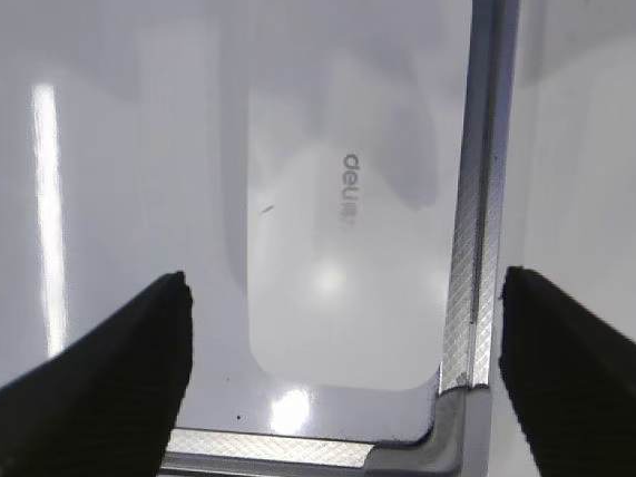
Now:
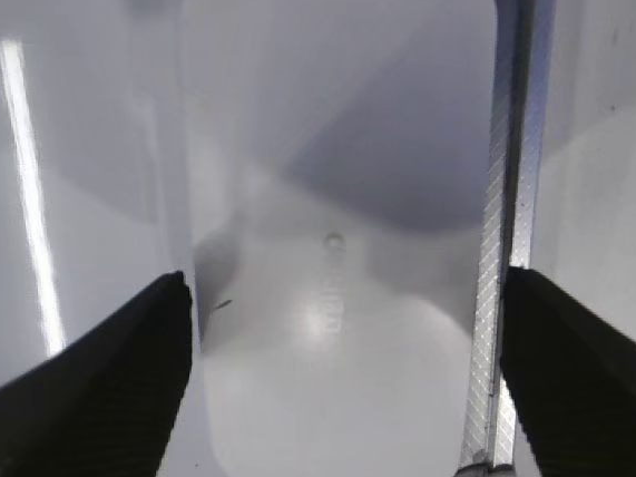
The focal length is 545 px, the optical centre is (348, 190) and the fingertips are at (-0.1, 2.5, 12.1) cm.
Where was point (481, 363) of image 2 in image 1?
[464, 294]
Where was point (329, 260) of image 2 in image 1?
[347, 174]
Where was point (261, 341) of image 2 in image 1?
[293, 245]
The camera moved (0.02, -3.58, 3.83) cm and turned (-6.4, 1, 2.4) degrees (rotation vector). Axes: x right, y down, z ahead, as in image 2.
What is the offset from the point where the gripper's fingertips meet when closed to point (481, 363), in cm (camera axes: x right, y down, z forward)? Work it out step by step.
Same point in image 1: (464, 294)
Lens distortion: small
With the camera's turn undone = (464, 294) rotated by (6.4, -1, -2.4) degrees = (455, 227)
Shift in y = 227 - 363 = -136 px
Pixels from centre = 227 - 190 = 37 px
Depth = (focal length * move down - pixels from centre * move ahead) / shift = (545 * (-3.58) - 37 * 3.83) / (-136) = (-1951.1 - 141.71) / (-136) = -2092.81 / (-136) = 15.4 cm
Right of the camera = (x - centre x) * depth / focal length = (481 - 348) * 15.4 / 545 = 3.8 cm
Down from the camera = (y - centre y) * depth / focal length = (363 - 190) * 15.4 / 545 = 4.9 cm
Offset = (right, down, depth) - fingertips = (3.8, 4.9, 15.4) - (-0.1, 2.5, 12.1) = (3.9, 2.4, 3.3) cm
Between the fingers? no
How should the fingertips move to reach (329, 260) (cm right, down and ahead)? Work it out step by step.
Same point in image 1: (347, 174)
Lens distortion: small
With the camera's turn undone = (347, 174) rotated by (6.4, -1, -2.4) degrees = (335, 113)
Shift in y = 113 - 260 = -147 px
Pixels from centre = 113 - 190 = -77 px
Depth = (focal length * move down - pixels from centre * move ahead) / shift = (545 * (-3.58) - (-77) * 3.83) / (-147) = (-1951.1 - (-294.91)) / (-147) = -1656.19 / (-147) = 11.3 cm
Right of the camera = (x - centre x) * depth / focal length = (329 - 348) * 11.3 / 545 = -0.4 cm
Down from the camera = (y - centre y) * depth / focal length = (260 - 190) * 11.3 / 545 = 1.5 cm
Offset = (right, down, depth) - fingertips = (-0.4, 1.5, 11.3) - (-0.1, 2.5, 12.1) = (-0.3, -1.0, -0.8) cm
Between the fingers? maybe
